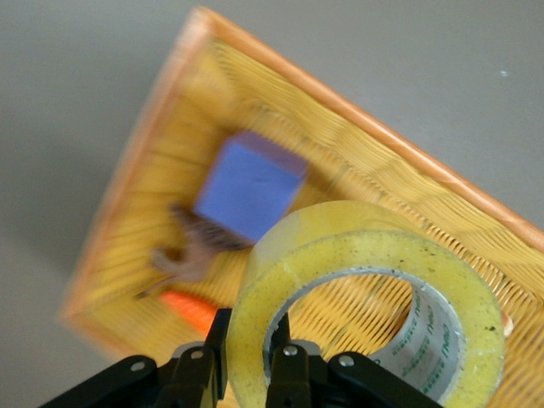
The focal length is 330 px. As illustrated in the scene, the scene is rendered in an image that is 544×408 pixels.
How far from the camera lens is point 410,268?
116mm

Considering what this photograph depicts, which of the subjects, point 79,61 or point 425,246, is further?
point 79,61

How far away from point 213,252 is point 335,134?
0.147 metres

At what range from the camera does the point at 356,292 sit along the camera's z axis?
30.8cm

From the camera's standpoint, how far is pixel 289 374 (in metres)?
0.101

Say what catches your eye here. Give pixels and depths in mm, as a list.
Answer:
- purple cube (248, 185): 242 mm
- tape (340, 259): 117 mm

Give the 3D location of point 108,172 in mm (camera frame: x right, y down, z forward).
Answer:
(-162, -32, 319)

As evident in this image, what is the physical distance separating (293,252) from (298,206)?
0.597 feet

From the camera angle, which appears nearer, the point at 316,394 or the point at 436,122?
the point at 316,394

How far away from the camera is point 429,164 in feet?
0.706

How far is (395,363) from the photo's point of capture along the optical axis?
168mm

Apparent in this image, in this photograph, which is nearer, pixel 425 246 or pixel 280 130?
pixel 425 246

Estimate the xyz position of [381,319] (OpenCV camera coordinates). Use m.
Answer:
(0.101, 0.108, 0.311)

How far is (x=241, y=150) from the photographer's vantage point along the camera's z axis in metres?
0.237

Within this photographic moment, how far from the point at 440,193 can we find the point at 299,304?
165mm

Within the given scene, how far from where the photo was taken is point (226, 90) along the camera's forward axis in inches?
10.44

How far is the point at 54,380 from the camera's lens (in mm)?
380
